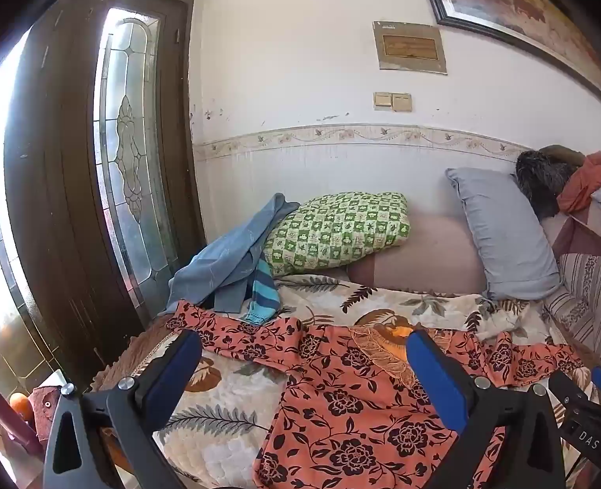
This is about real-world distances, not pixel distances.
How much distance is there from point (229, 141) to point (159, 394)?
1.33 metres

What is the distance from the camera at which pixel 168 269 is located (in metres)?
1.10

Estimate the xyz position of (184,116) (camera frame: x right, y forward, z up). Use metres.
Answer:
(-0.623, 1.062, 0.699)

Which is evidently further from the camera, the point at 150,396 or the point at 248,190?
the point at 248,190

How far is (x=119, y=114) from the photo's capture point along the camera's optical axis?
70.4 cm

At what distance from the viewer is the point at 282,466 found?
264 millimetres

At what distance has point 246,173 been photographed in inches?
48.42

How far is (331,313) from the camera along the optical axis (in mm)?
681

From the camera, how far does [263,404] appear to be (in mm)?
388

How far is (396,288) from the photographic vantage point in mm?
806

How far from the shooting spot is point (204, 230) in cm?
134.5

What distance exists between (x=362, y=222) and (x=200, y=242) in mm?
966

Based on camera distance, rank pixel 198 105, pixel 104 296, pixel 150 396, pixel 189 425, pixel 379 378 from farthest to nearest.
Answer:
pixel 198 105 → pixel 104 296 → pixel 379 378 → pixel 189 425 → pixel 150 396

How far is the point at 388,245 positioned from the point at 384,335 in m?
0.33

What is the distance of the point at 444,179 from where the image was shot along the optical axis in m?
0.93

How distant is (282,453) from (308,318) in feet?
1.31

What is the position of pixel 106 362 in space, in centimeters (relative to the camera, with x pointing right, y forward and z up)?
(-81.9, 66.9, -47.2)

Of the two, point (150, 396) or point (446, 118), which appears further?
point (446, 118)

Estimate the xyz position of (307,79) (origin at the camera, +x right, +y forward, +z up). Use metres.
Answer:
(0.034, 0.965, 0.797)

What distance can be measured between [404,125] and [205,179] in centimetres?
109.4

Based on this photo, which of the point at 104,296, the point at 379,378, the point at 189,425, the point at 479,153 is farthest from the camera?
the point at 479,153

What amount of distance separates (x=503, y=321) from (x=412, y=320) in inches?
12.54
